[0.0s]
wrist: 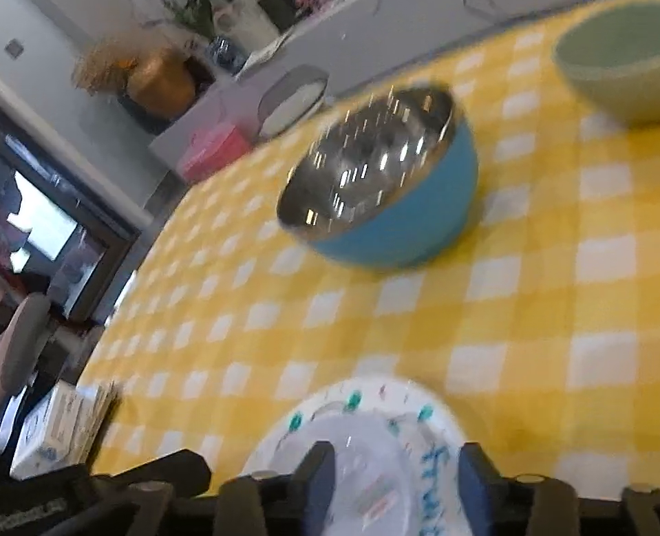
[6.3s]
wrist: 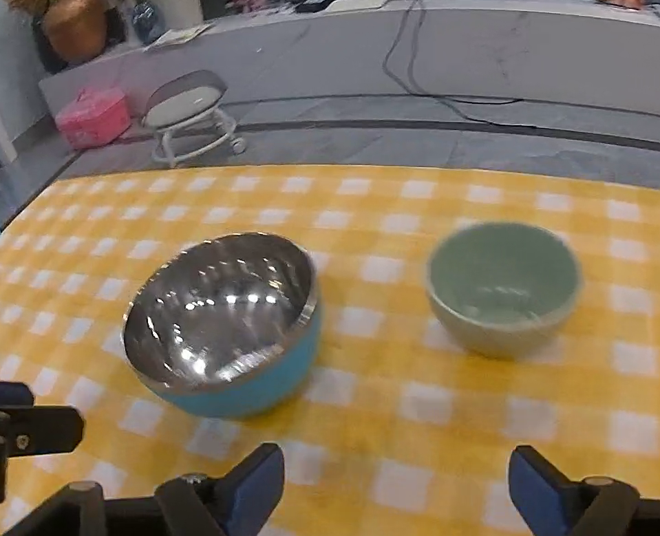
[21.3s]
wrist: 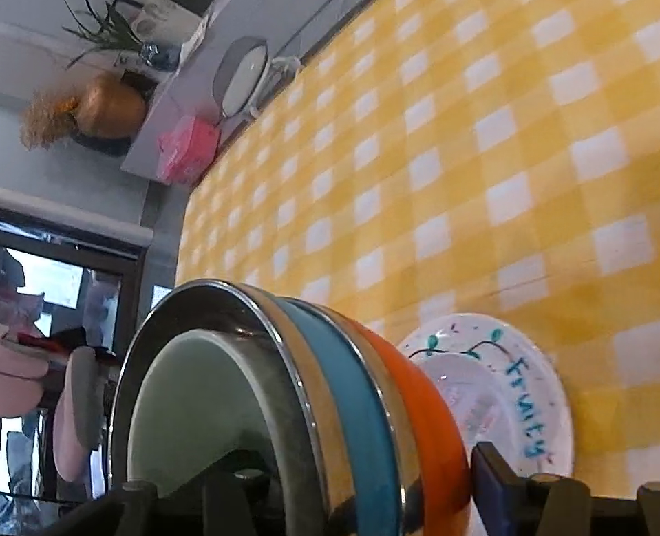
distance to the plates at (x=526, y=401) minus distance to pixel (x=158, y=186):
-242.0 centimeters
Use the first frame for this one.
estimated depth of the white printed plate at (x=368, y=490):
20.3 centimeters
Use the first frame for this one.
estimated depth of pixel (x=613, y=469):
15.7 centimeters
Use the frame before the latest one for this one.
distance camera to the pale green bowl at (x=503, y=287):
32.2 centimeters
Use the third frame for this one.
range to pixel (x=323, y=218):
44.2 centimeters
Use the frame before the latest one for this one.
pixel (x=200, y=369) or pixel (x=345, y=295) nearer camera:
pixel (x=200, y=369)
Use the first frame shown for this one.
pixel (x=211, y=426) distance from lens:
34.0 centimeters
